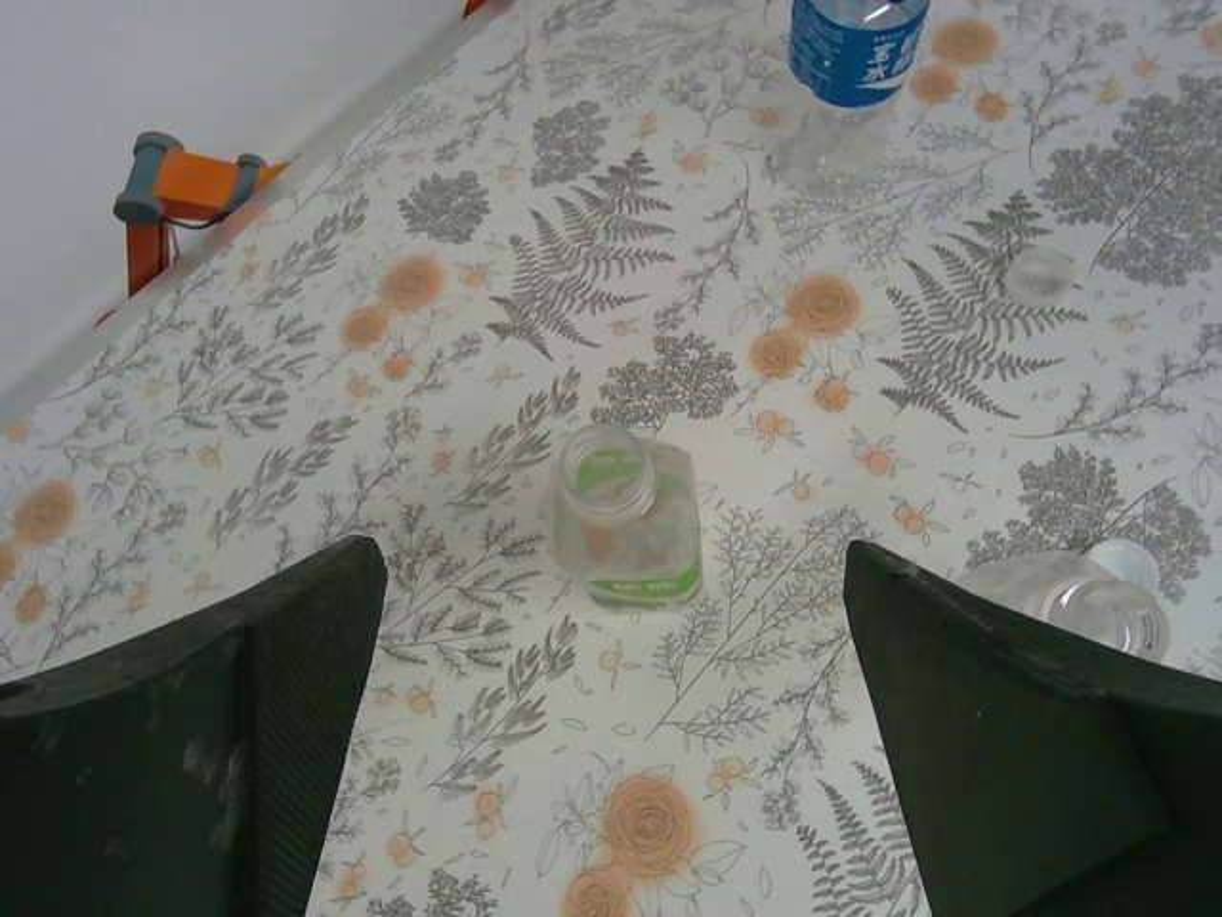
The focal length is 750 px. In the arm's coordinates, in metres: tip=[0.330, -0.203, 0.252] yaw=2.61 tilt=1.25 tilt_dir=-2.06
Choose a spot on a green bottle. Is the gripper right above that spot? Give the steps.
Green bottle: pixel (621, 522)
Spot straight below the gripper: (685, 675)
Offset right in the picture ≈ -0.012 m
Offset up in the picture ≈ 0.037 m
Picture right, in the arm's axes = (cos(yaw), sin(yaw)) = (cos(2.61), sin(2.61)) = (-0.862, 0.507)
Picture up, in the arm's axes = (-sin(yaw), cos(yaw)) = (-0.507, -0.862)
Move = offset right × picture right + offset up × picture up = -0.012 × (-0.862, 0.507) + 0.037 × (-0.507, -0.862) = (-0.008, -0.038) m
New position = tip + move = (0.330, -0.203) + (-0.008, -0.038) = (0.322, -0.241) m
Distance to move = √((-0.008)² + (-0.038)²) = 0.039 m
Lined up (within 0.02 m)? 0.039 ≥ 0.02, so no
